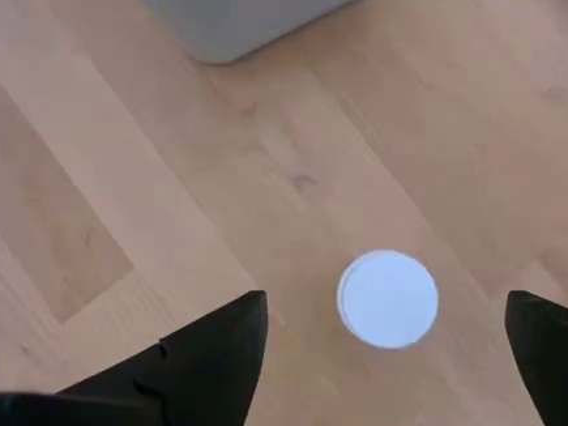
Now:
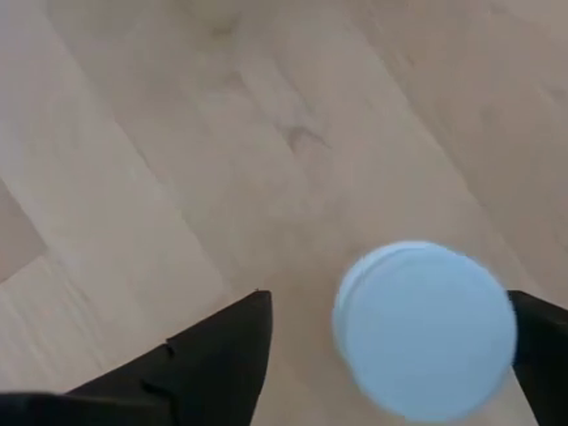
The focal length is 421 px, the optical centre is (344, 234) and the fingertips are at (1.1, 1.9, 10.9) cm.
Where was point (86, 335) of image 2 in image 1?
[162, 326]
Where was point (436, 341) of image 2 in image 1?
[390, 303]
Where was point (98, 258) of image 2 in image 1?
[168, 272]
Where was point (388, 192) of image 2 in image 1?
[366, 218]
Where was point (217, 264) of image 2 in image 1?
[251, 274]
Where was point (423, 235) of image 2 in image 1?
[392, 246]
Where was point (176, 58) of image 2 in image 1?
[215, 132]
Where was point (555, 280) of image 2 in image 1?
[484, 272]
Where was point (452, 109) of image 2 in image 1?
[407, 159]
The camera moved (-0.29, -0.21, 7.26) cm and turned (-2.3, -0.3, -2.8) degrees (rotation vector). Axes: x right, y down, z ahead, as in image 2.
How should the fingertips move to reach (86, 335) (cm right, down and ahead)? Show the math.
In image 1: (162, 326)
Lens distortion: small
Without the rotation = (162, 326) rotated by (2.3, 0.3, 2.8) degrees = (162, 299)
Disparity in x = 162 − 86 = 76 px
Pixels from centre = 162 − 344 = -182 px
Depth = (focal length × move right − pixels from centre × move ahead) ÷ disparity = (421 × (-0.29) − (-182) × 7.26) ÷ 76 = (-122.09 − (-1321.32)) ÷ 76 = 1199.23 ÷ 76 = 15.8 cm
Right of the camera = (x − centre x) × depth ÷ focal length = (86 − 344) × 15.8 ÷ 421 = -9.7 cm
Down from the camera = (y − centre y) × depth ÷ focal length = (335 − 234) × 15.8 ÷ 421 = 3.8 cm
Offset = (right, down, depth) − fingertips = (-9.7, 3.8, 15.8) − (1.1, 1.9, 10.9) = (-10.8, 1.9, 4.9) cm
Would the fingertips close on that exact spot? no
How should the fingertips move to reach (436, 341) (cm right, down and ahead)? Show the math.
In image 1: (390, 303)
Lens distortion: small
Without the rotation = (390, 303) rotated by (2.3, 0.3, 2.8) degrees = (389, 288)
Disparity in y = 288 − 341 = -53 px
Pixels from centre = 288 − 234 = 54 px
Depth = (focal length × move down − pixels from centre × move ahead) ÷ disparity = (421 × (-0.21) − 54 × 7.26) ÷ (-53) = (-88.41 − 392.04) ÷ (-53) = -480.45 ÷ (-53) = 9.1 cm
Right of the camera = (x − centre x) × depth ÷ focal length = (436 − 344) × 9.1 ÷ 421 = 2.0 cm
Down from the camera = (y − centre y) × depth ÷ focal length = (341 − 234) × 9.1 ÷ 421 = 2.3 cm
Offset = (right, down, depth) − fingertips = (2.0, 2.3, 9.1) − (1.1, 1.9, 10.9) = (0.9, 0.4, -1.8) cm
Would the fingertips close on that exact spot? yes
